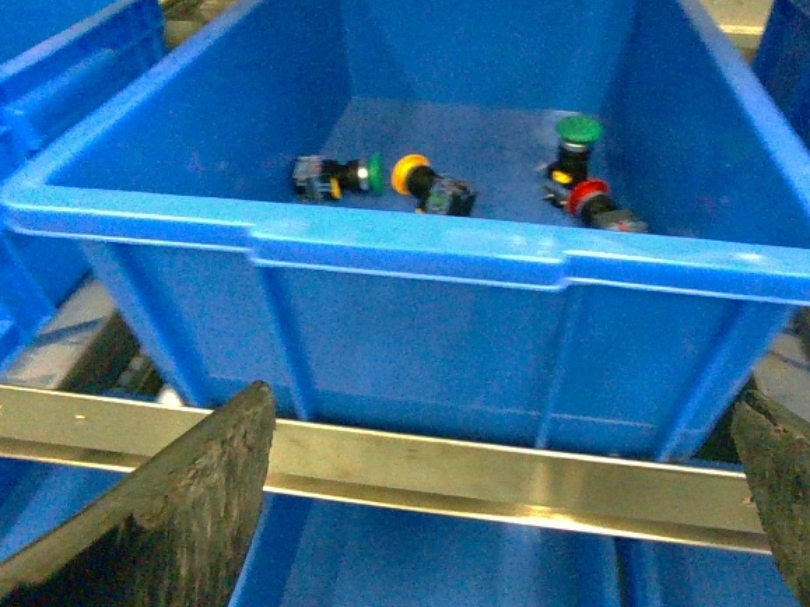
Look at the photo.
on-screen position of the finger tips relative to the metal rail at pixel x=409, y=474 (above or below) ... above
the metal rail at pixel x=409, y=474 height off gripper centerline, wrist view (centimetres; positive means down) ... 18.8
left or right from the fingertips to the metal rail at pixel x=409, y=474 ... left
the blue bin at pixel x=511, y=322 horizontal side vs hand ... right
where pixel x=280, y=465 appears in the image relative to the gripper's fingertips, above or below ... below
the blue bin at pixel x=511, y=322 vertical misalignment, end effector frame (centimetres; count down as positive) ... 6.9
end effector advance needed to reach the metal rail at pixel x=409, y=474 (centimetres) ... 14.4
